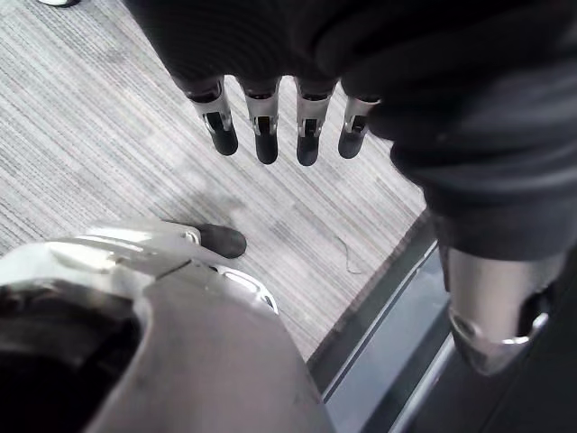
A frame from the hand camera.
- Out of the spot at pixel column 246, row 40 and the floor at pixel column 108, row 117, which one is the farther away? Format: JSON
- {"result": "floor at pixel column 108, row 117"}
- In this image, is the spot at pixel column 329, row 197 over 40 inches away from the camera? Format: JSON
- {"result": false}
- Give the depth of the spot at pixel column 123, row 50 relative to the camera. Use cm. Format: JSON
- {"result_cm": 53.2}
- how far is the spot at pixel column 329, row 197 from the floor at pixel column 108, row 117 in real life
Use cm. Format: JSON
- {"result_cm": 46.8}
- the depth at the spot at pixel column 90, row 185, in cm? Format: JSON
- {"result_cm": 52.2}
